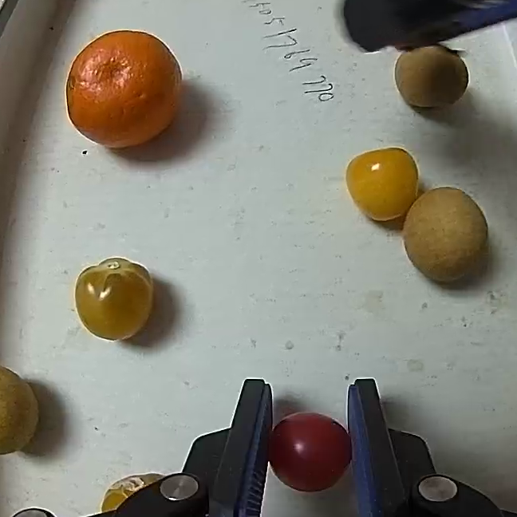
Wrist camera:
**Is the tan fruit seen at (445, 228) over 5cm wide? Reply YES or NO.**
NO.

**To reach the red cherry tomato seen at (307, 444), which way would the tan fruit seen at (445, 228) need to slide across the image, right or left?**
Left.

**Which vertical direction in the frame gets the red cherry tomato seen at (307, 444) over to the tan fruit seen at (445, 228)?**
Up.

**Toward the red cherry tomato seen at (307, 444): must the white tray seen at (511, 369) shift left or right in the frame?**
Left.

